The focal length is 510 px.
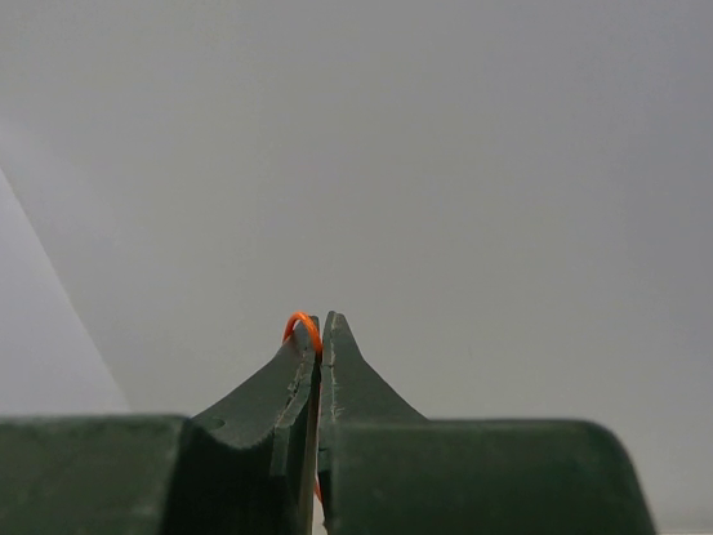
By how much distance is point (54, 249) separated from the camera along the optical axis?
0.873 metres

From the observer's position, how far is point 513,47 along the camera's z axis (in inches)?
21.31

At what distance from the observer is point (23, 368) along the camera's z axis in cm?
79.0

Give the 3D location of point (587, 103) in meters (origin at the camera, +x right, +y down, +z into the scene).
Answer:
(0.246, -0.175, 0.545)

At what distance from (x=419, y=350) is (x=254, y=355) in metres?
0.274

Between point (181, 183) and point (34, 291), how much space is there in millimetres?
343

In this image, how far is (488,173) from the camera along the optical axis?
609mm

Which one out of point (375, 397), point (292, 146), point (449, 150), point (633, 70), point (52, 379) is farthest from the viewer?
point (52, 379)

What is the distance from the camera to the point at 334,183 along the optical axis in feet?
2.185

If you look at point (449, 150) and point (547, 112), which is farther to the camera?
point (449, 150)

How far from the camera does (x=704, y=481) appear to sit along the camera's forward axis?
2.210 ft

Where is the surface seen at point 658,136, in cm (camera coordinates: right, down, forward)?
(31.8, -13.9, 54.0)

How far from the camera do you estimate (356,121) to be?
62.7 cm

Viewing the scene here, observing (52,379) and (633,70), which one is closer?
(633,70)

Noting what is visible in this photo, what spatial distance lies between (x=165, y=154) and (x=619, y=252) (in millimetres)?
616

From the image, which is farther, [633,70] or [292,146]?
[292,146]

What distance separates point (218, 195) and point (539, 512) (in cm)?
73.7

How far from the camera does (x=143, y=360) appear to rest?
908 millimetres

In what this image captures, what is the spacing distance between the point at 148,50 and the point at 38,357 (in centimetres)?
52.3

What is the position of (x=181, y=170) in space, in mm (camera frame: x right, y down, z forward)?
(-255, -141, 731)

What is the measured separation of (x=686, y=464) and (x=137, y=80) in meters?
0.903

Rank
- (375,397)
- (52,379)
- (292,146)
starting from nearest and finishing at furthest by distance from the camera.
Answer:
(375,397) → (292,146) → (52,379)

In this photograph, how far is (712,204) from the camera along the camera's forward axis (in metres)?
0.553
